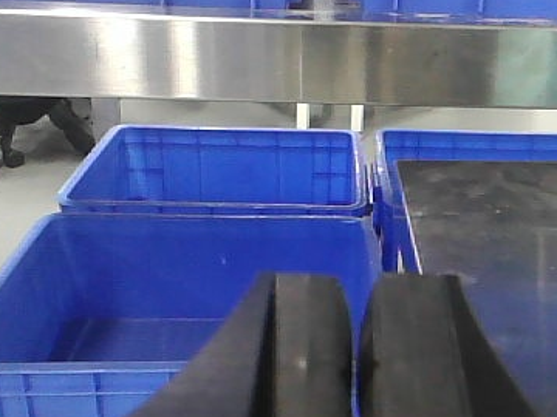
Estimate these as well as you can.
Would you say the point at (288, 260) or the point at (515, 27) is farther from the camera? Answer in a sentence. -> Of the two, the point at (288, 260) and the point at (515, 27), the farther is the point at (288, 260).
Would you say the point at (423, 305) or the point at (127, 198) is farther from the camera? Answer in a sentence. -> Of the two, the point at (423, 305) and the point at (127, 198), the farther is the point at (127, 198).
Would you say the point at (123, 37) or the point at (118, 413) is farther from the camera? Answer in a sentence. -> Of the two, the point at (123, 37) and the point at (118, 413), the farther is the point at (118, 413).
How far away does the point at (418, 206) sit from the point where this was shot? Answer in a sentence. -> The point at (418, 206) lies at roughly 54.0 cm from the camera.
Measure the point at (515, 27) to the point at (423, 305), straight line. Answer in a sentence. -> Measured in 3D, the distance from the point at (515, 27) to the point at (423, 305) is 45.0 cm.
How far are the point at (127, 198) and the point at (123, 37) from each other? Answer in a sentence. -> The estimated distance from the point at (123, 37) to the point at (127, 198) is 73.7 cm.
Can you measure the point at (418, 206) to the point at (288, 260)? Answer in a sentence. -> In the real scene, the point at (418, 206) and the point at (288, 260) are separated by 49.1 cm, point to point.
